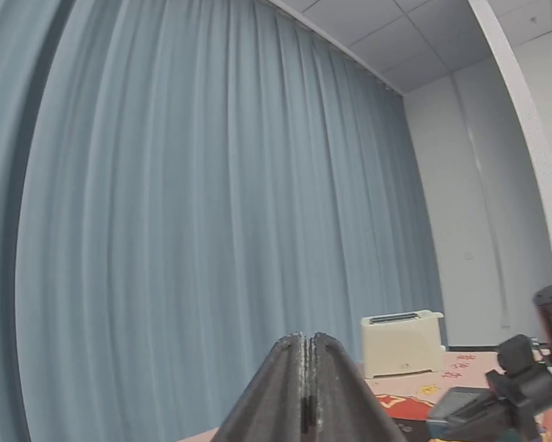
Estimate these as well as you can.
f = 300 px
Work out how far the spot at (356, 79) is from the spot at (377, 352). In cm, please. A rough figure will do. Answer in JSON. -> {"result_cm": 235}
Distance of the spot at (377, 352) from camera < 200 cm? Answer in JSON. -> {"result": true}
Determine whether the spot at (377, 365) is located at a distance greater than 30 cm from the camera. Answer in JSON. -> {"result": true}
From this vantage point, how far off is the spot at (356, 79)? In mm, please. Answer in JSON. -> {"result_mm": 2437}
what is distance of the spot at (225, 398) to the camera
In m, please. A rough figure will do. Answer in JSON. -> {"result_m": 1.14}
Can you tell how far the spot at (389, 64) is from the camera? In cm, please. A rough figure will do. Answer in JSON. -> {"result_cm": 257}
